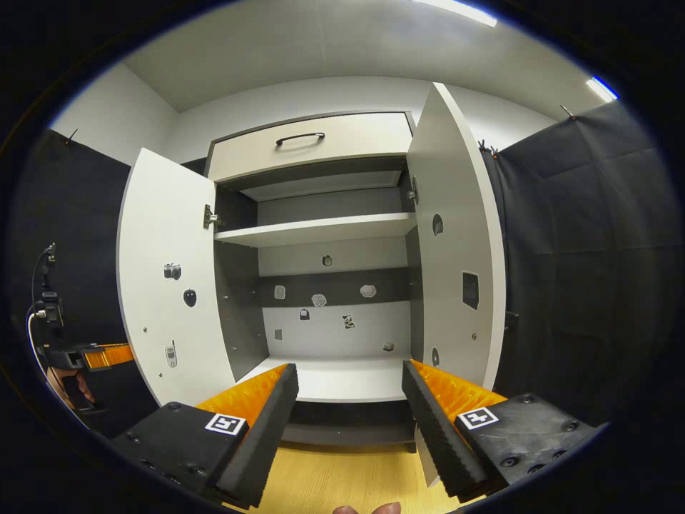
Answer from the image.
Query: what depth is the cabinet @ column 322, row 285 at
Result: 664 millimetres
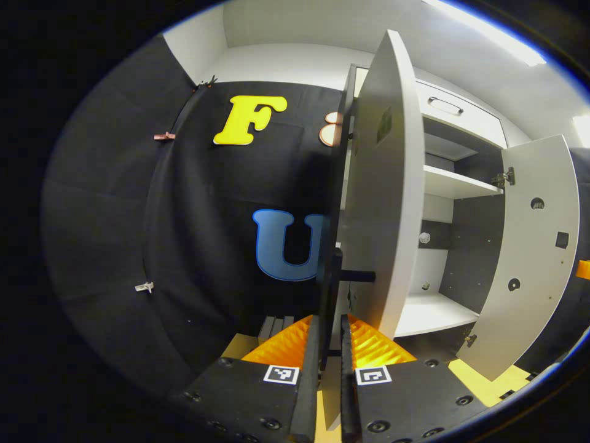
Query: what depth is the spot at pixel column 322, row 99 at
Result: 764 millimetres
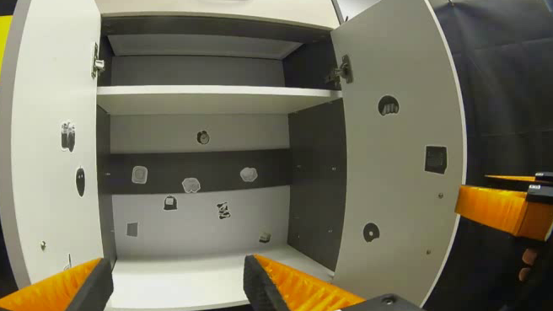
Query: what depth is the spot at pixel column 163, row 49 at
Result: 597 millimetres
